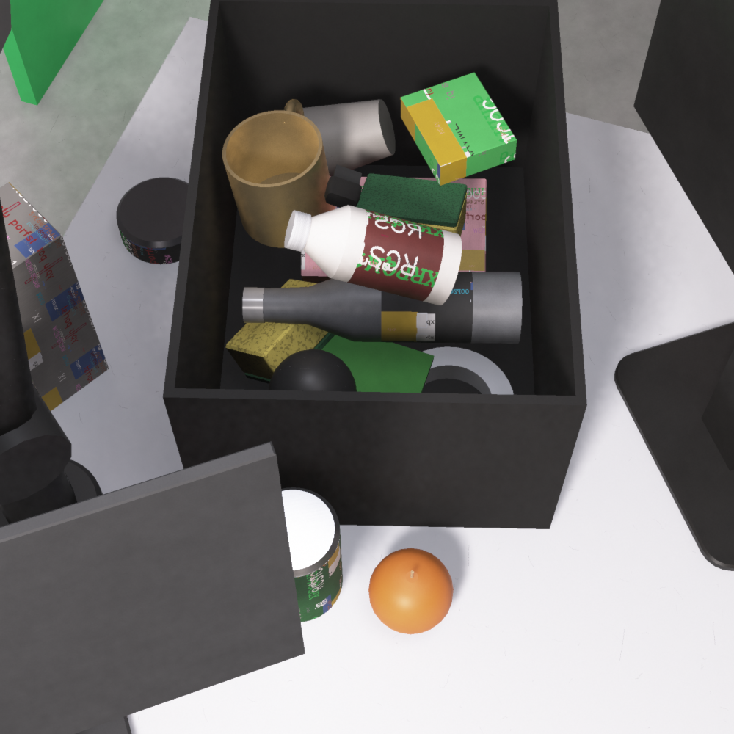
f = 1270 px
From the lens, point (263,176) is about 114 cm away.
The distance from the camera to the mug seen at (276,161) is 113 cm.
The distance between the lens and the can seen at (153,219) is 121 cm.
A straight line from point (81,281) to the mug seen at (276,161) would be 23 cm long.
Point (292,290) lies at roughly 106 cm from the camera.
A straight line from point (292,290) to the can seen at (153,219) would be 22 cm long.
